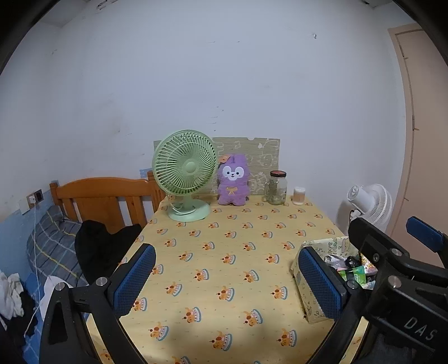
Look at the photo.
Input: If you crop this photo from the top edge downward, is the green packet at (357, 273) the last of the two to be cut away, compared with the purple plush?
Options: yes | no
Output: yes
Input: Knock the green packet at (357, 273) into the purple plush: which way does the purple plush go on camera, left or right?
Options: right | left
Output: left
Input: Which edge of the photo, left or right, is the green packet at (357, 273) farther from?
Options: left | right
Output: left
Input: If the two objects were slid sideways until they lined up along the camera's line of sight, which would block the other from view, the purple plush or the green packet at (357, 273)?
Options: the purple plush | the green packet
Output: the green packet
